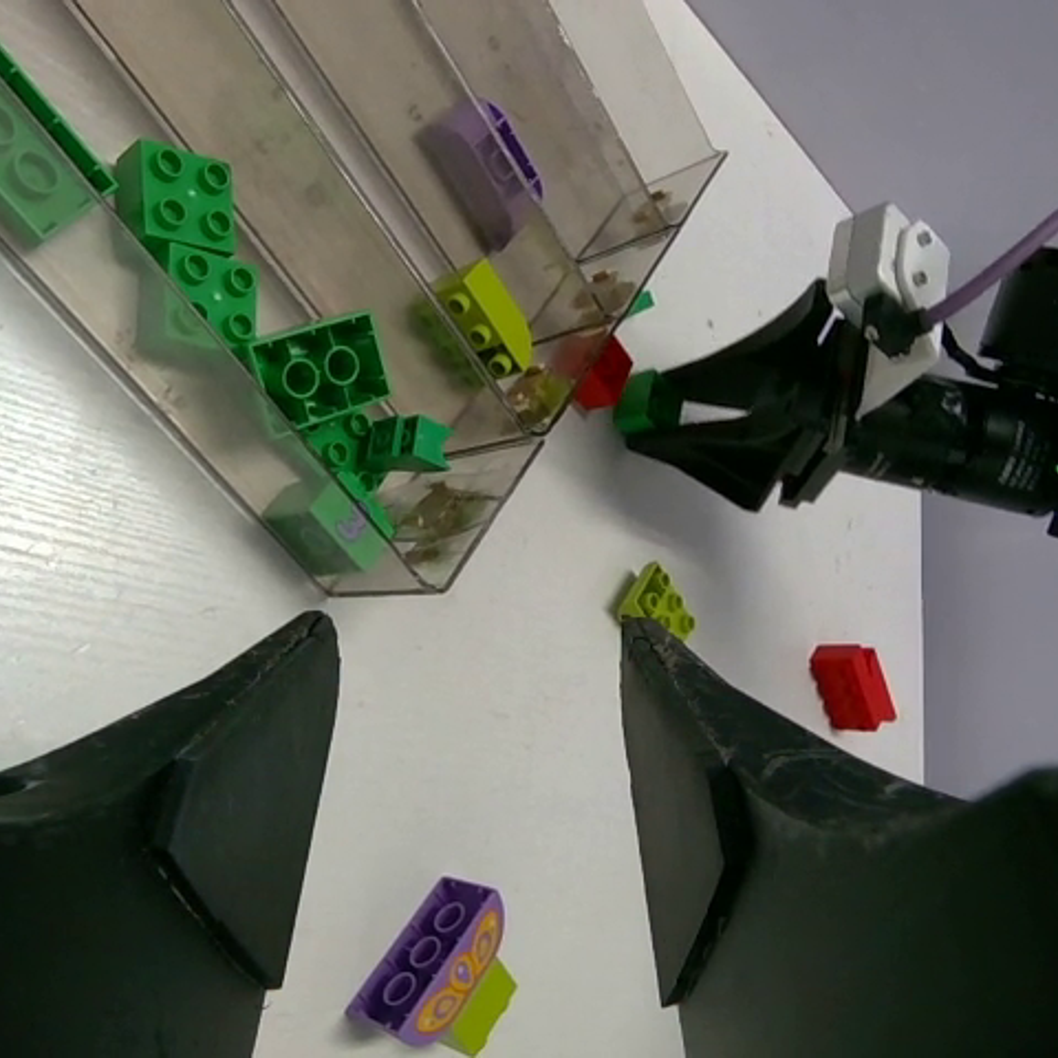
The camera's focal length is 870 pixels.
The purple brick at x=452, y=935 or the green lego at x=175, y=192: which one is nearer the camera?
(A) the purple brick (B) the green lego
B

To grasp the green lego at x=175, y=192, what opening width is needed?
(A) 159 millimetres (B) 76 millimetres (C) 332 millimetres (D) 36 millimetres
D

